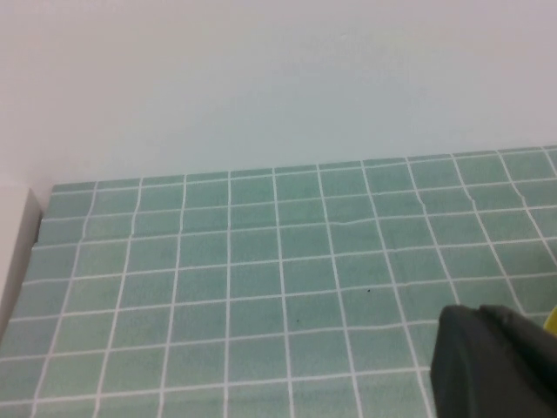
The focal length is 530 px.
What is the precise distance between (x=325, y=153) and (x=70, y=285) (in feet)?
1.075

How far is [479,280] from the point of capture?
50.9 cm

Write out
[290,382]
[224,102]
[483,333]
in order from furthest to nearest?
[224,102], [290,382], [483,333]

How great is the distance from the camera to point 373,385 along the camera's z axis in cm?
44.1

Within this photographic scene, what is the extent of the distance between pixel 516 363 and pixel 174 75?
0.524m

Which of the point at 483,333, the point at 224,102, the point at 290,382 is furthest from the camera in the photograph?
the point at 224,102

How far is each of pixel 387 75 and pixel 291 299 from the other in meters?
0.263

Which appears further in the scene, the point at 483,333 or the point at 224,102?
the point at 224,102

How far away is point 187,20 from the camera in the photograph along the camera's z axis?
518 millimetres

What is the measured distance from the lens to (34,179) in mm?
652

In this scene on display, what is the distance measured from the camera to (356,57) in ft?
1.825

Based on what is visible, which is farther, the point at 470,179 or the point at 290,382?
the point at 470,179

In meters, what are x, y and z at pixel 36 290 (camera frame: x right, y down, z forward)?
(-0.250, 0.078, 0.563)

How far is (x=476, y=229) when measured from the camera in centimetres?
55.9

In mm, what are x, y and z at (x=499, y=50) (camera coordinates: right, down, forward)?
(238, -175, 560)

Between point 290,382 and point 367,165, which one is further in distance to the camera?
point 367,165

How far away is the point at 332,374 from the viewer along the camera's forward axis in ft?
1.485

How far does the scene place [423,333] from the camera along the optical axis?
473mm

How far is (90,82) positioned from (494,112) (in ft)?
1.487

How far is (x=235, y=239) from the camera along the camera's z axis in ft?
1.939

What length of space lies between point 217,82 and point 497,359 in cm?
51.9

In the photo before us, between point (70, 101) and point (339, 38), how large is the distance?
296 millimetres

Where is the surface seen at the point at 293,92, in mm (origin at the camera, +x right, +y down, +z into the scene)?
(23, -137, 583)
